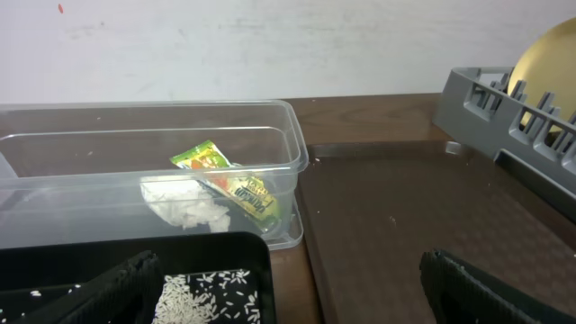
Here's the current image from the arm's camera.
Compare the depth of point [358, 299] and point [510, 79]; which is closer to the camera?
point [358, 299]
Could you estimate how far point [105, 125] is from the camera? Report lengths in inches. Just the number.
12.7
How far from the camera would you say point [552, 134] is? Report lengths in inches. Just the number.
14.4
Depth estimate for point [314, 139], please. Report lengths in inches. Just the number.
18.8
